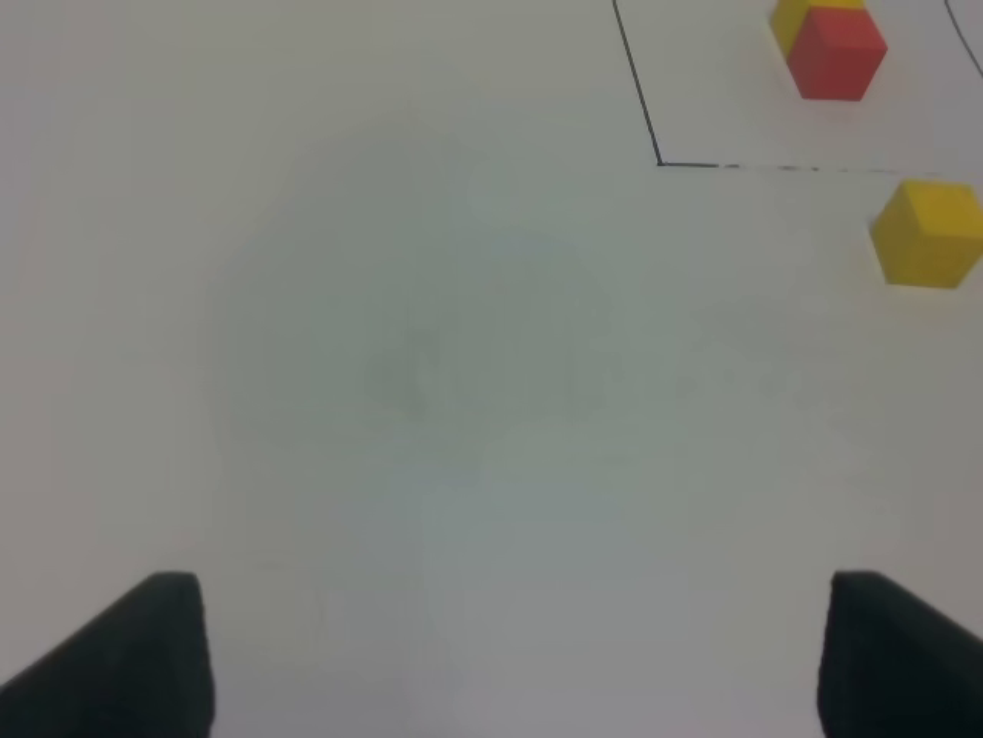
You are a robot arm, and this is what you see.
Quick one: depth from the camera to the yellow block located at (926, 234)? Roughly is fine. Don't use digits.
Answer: Four hundred seventy-eight millimetres
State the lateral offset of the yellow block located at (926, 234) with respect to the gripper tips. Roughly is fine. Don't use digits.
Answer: Two hundred sixteen millimetres right
